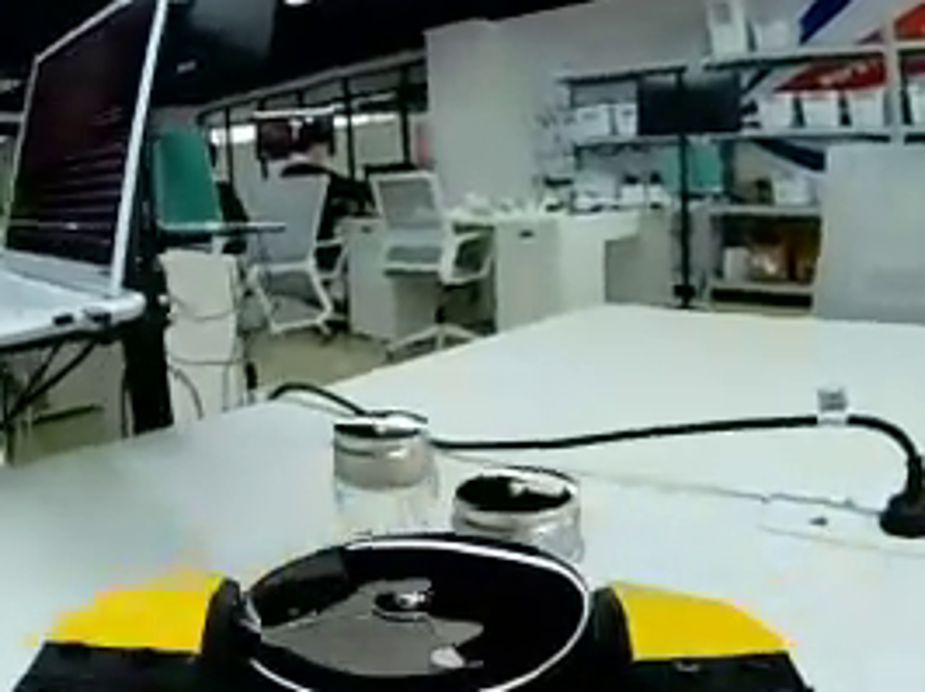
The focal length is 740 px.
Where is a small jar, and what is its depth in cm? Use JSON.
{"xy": [384, 457], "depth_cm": 30.0}
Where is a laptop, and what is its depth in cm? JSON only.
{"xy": [53, 276], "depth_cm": 57.2}
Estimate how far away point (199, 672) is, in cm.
7.6
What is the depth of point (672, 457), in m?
0.466
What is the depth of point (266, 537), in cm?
39.1
